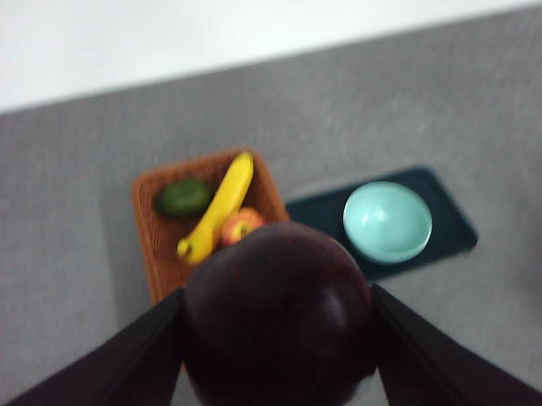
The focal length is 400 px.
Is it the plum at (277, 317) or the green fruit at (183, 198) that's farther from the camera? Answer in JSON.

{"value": "green fruit"}

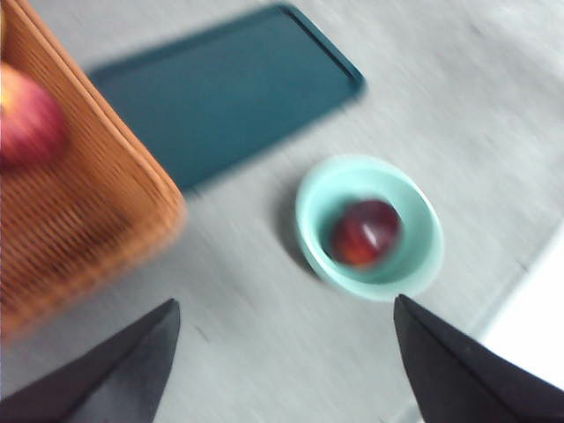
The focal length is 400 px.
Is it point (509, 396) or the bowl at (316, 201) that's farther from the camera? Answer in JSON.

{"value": "bowl at (316, 201)"}

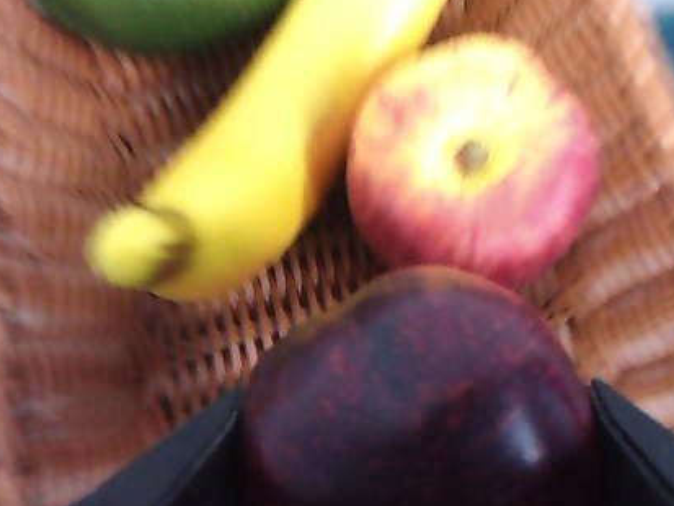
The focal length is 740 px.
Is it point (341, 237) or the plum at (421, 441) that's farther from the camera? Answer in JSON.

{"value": "point (341, 237)"}

